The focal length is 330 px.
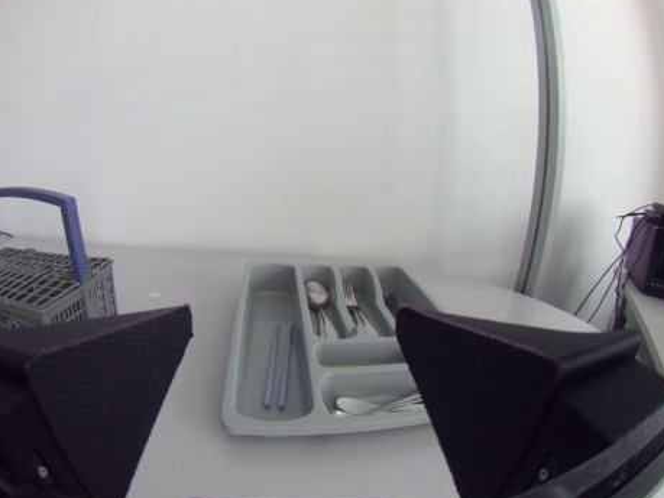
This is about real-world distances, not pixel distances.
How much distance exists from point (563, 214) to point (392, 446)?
981 mm

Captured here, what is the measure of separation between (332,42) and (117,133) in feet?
1.95

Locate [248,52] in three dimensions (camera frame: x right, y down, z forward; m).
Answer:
(-0.192, -0.470, 0.669)

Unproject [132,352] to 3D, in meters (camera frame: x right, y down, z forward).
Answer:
(-0.045, 0.025, 0.063)

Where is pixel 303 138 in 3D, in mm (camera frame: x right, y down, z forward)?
(-66, -262, 747)

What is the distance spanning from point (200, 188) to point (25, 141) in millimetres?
632

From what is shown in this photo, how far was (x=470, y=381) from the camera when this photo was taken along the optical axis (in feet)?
0.22

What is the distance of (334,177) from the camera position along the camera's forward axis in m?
0.78

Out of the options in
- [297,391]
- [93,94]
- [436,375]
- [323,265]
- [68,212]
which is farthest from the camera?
[93,94]

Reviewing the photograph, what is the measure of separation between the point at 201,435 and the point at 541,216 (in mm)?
725

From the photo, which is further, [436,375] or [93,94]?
[93,94]

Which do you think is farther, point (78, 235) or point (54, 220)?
point (54, 220)

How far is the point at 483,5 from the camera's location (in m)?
0.68

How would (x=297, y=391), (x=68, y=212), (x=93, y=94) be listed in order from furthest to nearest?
(x=93, y=94) > (x=297, y=391) > (x=68, y=212)

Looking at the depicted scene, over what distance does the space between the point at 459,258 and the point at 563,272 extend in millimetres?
469

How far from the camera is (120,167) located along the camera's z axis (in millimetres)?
704

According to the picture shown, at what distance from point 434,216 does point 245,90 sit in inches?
22.65

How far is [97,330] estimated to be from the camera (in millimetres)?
53

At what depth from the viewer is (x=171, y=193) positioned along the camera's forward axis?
0.74 metres

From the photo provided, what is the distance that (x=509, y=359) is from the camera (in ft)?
0.18

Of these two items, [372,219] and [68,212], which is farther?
[372,219]

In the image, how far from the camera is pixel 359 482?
22.7cm

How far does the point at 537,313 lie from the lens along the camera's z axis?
1.823 feet
